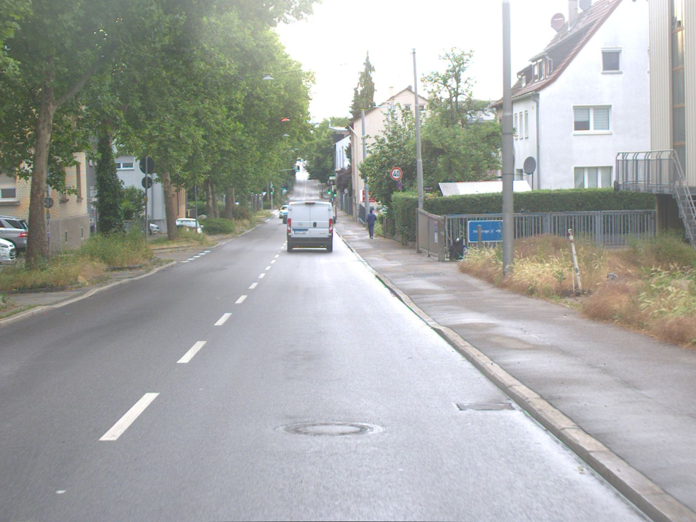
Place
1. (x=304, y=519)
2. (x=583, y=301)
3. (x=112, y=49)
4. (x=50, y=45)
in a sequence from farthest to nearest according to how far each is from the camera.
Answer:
(x=112, y=49), (x=50, y=45), (x=583, y=301), (x=304, y=519)

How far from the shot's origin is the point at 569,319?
2153cm

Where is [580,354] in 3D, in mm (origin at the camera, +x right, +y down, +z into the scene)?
(2545, 1017, 16374)

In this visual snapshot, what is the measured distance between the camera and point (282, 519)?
7.86 m

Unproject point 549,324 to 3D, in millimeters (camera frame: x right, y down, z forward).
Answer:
(2817, 888, 20889)

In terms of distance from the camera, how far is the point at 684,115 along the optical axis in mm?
47643

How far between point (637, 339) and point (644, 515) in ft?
32.6

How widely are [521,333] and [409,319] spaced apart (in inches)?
168

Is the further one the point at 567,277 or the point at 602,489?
the point at 567,277

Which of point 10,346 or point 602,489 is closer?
point 602,489

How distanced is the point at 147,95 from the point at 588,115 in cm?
3017

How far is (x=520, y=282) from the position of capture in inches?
1204

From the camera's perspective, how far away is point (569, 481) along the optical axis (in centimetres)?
907

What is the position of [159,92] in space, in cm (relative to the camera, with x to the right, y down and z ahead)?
(-666, -592, 5251)

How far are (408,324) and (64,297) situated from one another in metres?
9.80

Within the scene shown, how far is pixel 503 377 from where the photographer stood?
14864mm

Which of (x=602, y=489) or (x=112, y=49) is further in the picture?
(x=112, y=49)

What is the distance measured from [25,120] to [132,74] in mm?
5947

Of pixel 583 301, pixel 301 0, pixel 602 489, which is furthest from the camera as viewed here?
pixel 301 0

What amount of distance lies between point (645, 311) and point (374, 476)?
11183 mm

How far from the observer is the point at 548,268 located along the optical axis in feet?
103

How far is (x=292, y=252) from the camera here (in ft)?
197

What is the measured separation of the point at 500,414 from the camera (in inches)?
480
